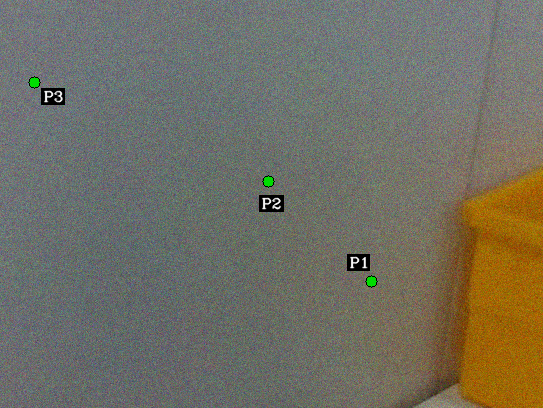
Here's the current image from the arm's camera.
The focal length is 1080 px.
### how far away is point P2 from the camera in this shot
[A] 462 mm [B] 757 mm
A

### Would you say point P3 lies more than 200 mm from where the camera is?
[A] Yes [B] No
A

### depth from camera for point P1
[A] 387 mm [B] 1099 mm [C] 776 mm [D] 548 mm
D

